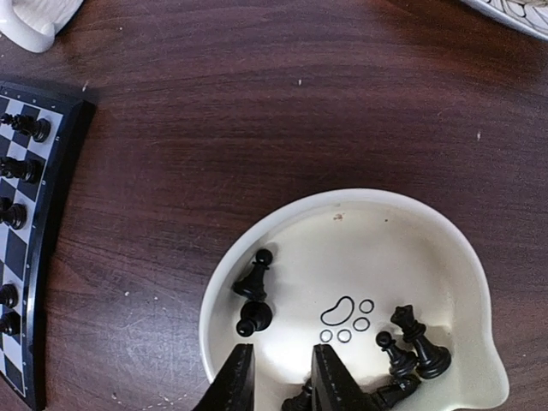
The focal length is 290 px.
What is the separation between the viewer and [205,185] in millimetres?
154

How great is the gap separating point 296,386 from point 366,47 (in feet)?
0.627

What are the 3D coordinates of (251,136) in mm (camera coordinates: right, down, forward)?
(-14, -35, 152)

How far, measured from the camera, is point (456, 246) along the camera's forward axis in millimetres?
101

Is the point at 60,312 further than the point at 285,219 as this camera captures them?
Yes

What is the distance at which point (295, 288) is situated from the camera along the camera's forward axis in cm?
13.5

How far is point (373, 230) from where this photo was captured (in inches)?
5.17

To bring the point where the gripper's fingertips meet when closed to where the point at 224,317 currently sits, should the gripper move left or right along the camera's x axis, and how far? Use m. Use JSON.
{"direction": "left", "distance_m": 0.026}

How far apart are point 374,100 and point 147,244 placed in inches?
5.96

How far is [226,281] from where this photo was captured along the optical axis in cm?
11.5

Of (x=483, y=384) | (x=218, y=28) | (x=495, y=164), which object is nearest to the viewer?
(x=483, y=384)

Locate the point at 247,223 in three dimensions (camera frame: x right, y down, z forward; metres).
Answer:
(-0.016, 0.010, 0.150)

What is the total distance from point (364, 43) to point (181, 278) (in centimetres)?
17.2

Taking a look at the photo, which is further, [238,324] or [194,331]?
[194,331]

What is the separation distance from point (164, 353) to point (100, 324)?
52 mm

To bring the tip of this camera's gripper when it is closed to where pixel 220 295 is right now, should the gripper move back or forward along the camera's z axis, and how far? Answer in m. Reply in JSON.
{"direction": "forward", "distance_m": 0.024}

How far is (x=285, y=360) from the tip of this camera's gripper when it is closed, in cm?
4.8

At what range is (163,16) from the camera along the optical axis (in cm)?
16.7

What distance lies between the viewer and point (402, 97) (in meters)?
0.143

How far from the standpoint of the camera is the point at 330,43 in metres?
0.150

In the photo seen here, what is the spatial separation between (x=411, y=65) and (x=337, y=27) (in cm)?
4.9

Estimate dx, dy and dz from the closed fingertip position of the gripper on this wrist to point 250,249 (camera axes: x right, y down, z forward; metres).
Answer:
(-0.013, -0.035, 0.026)

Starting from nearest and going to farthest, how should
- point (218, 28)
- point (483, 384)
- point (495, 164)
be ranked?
point (483, 384), point (495, 164), point (218, 28)

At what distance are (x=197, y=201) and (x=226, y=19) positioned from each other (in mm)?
118

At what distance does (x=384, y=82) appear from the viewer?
0.474 feet

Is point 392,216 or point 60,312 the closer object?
point 392,216

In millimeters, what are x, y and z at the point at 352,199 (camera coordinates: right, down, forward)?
(28, -1, 107)
